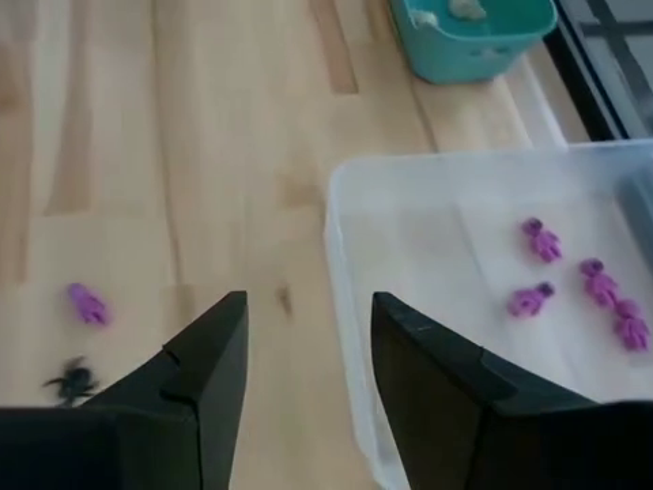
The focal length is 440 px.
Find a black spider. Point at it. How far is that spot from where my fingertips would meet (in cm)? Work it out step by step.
Where the fingertips would meet: at (316, 318), depth ≈ 10.9 cm
Black spider: at (78, 383), depth ≈ 27.4 cm
Forward = object depth - fingertip depth = 27.4 - 10.9 = 16.5 cm
Right of the fingertips ≈ -13.2 cm
Down from the fingertips ≈ 6.9 cm
Distance = √(forward² + right² + down²) = √(16.5² + (-13.2)² + 6.9²) = 22.2 cm
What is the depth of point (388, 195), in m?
0.327
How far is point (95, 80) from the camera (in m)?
0.358
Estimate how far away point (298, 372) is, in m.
0.286
